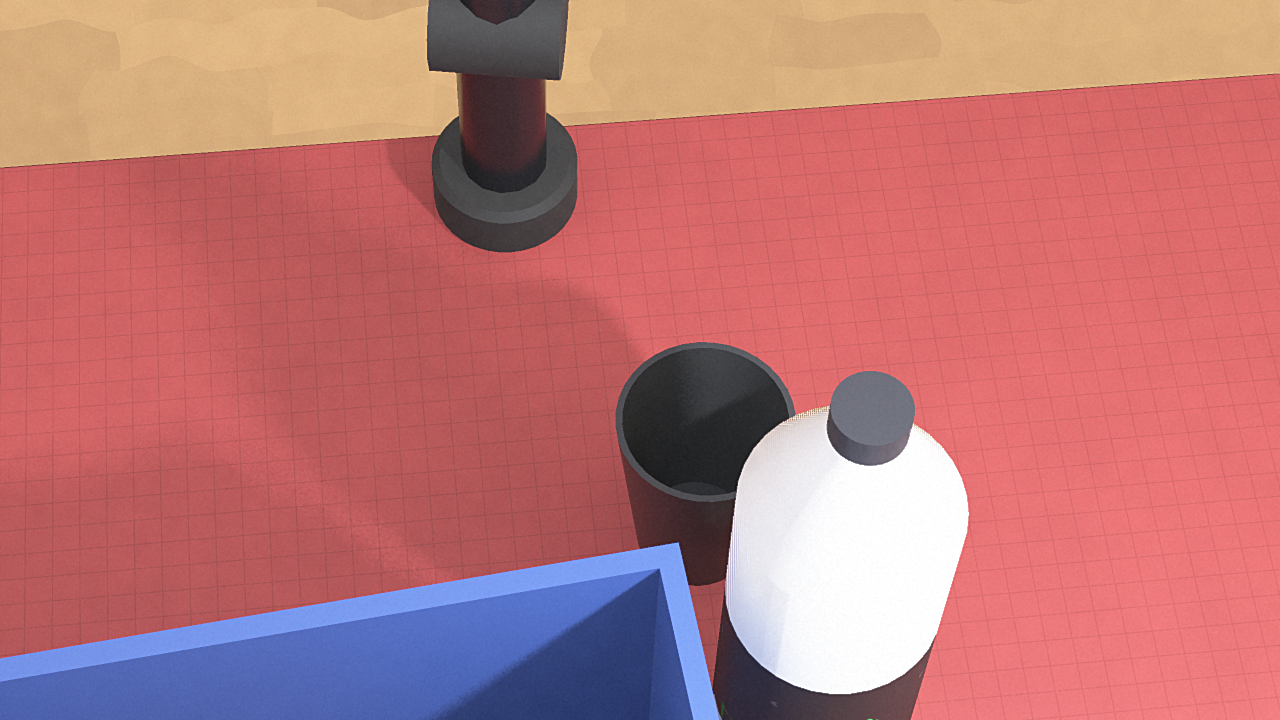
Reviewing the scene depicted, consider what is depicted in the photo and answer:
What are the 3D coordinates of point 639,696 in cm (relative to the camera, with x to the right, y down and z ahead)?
(0.0, 14.1, 111.5)

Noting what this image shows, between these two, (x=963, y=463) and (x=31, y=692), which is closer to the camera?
(x=31, y=692)

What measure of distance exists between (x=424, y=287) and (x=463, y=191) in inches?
2.07

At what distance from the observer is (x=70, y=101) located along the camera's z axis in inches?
91.21

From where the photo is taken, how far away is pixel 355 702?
3.479 ft

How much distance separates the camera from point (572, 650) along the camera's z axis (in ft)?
3.47

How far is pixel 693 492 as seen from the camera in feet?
4.15

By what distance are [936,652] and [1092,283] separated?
0.719 feet

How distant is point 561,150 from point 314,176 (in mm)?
130

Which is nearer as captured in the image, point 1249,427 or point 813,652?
point 813,652

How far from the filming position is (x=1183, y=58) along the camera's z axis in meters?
2.37

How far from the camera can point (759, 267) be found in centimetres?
133.1

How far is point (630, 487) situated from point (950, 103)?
1.057ft

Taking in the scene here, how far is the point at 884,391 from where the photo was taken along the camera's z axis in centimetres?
94.2

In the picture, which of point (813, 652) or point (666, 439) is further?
point (666, 439)

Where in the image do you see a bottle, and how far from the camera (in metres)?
[839, 561], 0.974 metres

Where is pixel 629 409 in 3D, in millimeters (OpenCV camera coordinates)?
(-5, 22, 1177)

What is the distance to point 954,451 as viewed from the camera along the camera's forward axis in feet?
4.21
